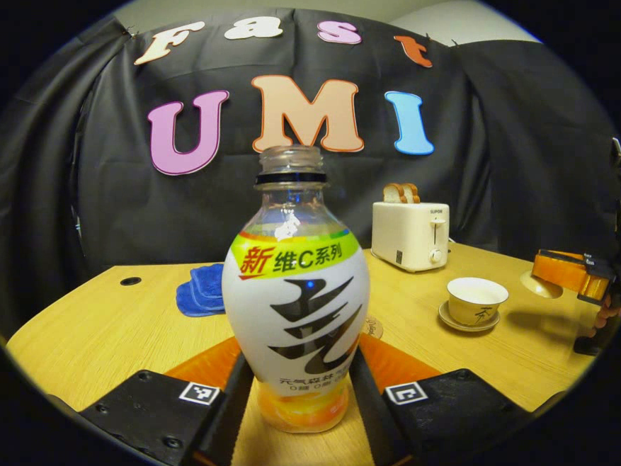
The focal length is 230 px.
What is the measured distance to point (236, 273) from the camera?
84 millimetres

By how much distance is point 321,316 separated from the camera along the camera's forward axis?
8.0cm

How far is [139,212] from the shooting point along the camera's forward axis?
0.64 meters

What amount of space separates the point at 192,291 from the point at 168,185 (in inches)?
19.95

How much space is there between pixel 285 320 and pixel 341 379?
7.0 centimetres

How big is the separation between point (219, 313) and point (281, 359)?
297 millimetres

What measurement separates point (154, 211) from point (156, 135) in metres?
0.33

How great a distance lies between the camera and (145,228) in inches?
26.04

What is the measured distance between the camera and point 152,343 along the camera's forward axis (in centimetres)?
22.1

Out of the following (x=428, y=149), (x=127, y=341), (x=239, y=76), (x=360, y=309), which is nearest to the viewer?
(x=360, y=309)

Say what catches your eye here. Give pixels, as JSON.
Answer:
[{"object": "wooden table", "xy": [98, 329]}, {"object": "uncapped clear plastic water bottle", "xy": [296, 287]}]

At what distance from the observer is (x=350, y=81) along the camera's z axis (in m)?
0.68

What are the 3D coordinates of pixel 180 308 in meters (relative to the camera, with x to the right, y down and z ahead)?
(-0.226, 0.150, 0.330)

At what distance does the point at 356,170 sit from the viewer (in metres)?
0.77

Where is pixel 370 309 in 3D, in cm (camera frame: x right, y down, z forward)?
(10.0, 14.3, 34.5)

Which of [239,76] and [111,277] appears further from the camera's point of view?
[239,76]

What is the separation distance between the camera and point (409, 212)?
1.670 ft

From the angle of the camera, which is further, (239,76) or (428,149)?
(428,149)
